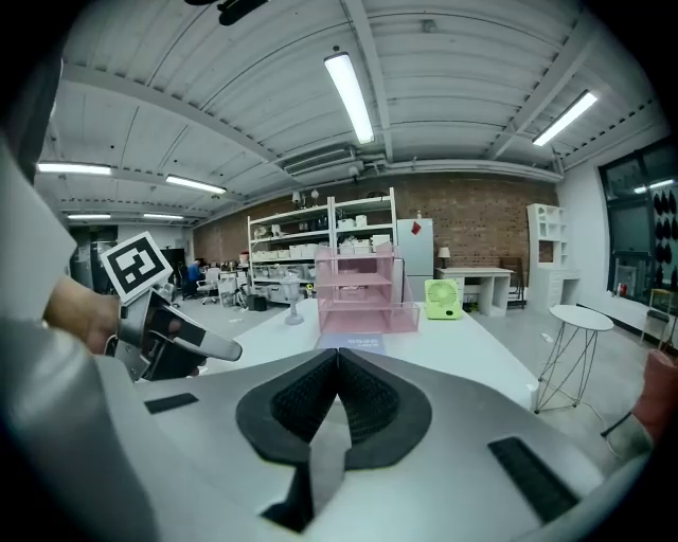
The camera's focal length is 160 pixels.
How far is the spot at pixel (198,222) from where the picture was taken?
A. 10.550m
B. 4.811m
B.
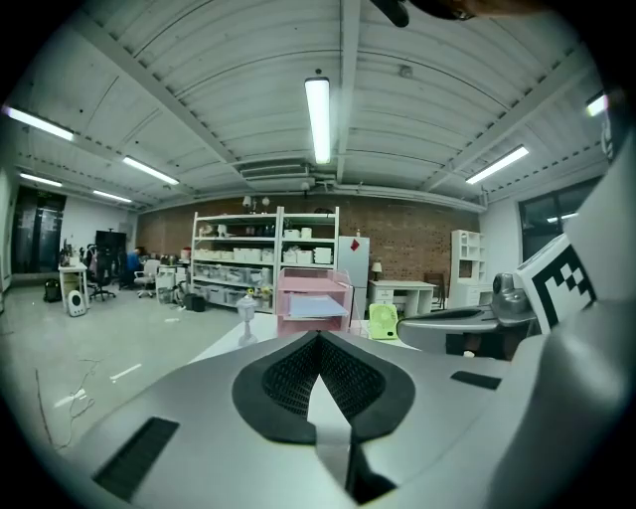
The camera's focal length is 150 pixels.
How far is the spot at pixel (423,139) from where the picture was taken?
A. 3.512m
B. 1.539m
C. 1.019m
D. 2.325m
B.
